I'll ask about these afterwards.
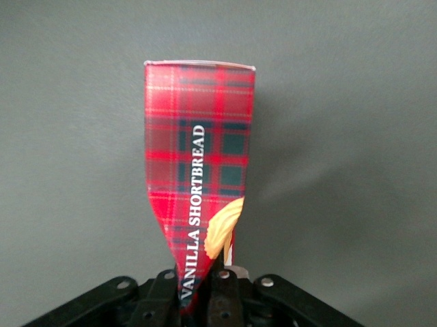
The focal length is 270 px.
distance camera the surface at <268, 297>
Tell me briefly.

Maybe 10.0 cm.

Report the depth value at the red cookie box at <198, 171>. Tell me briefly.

The depth is 9.9 cm.

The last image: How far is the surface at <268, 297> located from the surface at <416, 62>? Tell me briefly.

Looks like 21.7 cm.

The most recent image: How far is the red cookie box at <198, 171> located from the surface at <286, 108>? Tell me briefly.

Roughly 14.2 cm in a straight line.

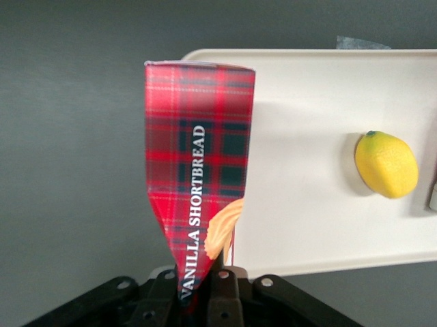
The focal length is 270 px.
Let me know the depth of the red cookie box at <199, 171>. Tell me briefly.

The depth is 9.8 cm.

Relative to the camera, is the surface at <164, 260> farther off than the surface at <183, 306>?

yes

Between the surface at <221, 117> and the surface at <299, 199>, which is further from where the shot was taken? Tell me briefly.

The surface at <299, 199> is further.

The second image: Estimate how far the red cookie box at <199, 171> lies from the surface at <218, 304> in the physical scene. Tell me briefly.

It comes to 4.6 cm.

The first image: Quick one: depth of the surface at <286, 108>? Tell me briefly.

Looks like 21.6 cm.

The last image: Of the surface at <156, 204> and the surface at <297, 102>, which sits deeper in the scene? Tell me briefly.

That would be the surface at <297, 102>.

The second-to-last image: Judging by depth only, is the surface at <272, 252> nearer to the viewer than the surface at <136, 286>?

no

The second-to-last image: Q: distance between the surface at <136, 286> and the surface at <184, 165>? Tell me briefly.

About 5.5 cm, straight-line.

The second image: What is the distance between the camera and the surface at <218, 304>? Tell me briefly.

8.9 cm, roughly.

